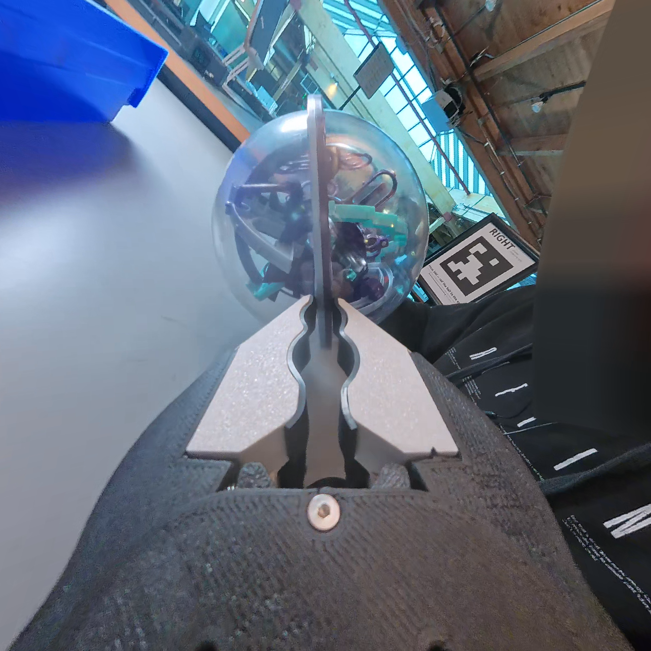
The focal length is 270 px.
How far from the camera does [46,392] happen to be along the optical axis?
11.7 centimetres

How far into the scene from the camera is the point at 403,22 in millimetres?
3937

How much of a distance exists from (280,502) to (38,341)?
147mm

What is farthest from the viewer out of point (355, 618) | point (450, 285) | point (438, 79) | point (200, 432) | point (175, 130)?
point (438, 79)

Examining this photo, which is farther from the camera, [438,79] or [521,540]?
[438,79]

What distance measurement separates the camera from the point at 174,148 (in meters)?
0.413

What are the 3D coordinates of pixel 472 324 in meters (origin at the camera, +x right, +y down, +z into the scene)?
(0.253, -0.002, 0.470)

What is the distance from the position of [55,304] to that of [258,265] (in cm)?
10.6

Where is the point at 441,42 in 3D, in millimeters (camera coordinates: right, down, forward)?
(1687, -4117, 3979)

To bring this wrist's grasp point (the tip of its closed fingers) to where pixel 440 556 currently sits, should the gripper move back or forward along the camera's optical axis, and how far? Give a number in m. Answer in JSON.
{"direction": "back", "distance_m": 0.108}

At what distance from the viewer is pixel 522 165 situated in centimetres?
483.1

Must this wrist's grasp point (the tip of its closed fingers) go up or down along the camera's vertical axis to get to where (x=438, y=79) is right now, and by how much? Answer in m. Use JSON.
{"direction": "up", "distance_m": 3.802}

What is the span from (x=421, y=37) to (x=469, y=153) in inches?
72.55

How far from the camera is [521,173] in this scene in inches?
192.87

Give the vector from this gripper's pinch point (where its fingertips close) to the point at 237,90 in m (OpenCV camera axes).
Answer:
(-0.623, -1.655, 1.789)

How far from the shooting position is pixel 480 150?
15.698ft

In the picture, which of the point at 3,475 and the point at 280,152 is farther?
the point at 280,152

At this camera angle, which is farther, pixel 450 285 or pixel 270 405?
pixel 450 285

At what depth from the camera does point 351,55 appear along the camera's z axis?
4.993 m

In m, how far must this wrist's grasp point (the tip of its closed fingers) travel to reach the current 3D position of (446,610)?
0.127

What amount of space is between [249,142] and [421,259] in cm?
11.5

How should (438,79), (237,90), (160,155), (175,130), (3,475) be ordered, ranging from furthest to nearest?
(438,79)
(237,90)
(175,130)
(160,155)
(3,475)

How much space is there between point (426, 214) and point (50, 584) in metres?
0.218

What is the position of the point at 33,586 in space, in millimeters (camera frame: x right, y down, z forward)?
(-90, 81, 84)

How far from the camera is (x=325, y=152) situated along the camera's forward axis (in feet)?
0.371

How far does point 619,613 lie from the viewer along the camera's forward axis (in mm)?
186

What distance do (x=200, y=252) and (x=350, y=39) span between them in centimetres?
701.9
